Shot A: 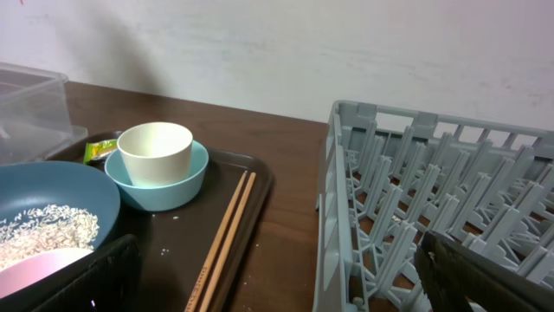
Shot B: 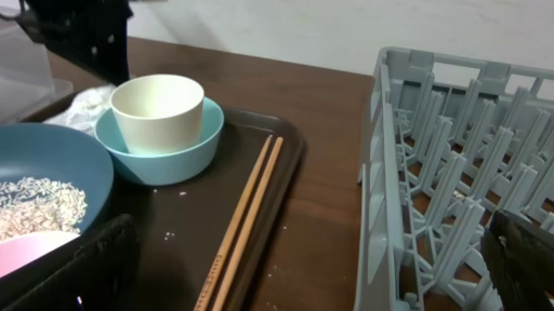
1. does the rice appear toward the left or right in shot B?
left
